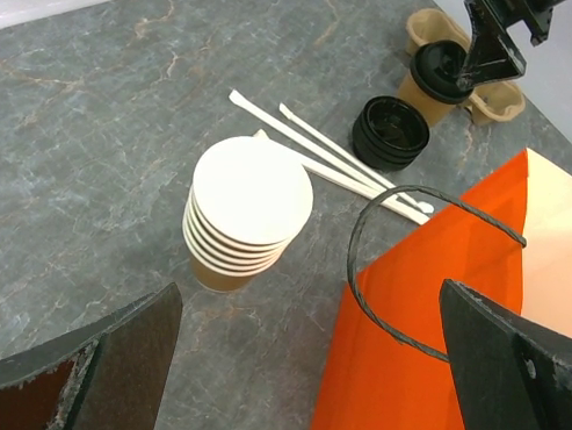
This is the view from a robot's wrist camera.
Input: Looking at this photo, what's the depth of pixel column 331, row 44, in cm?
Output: Along the camera's viewing axis, pixel column 331, row 44 is 66.8 centimeters out.
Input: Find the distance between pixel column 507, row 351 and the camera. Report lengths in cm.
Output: Seen from the camera, pixel column 507, row 351 lies at a depth of 9.4 centimeters.
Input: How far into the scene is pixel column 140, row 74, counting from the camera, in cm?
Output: The camera depth at pixel column 140, row 74 is 55.0 centimeters.
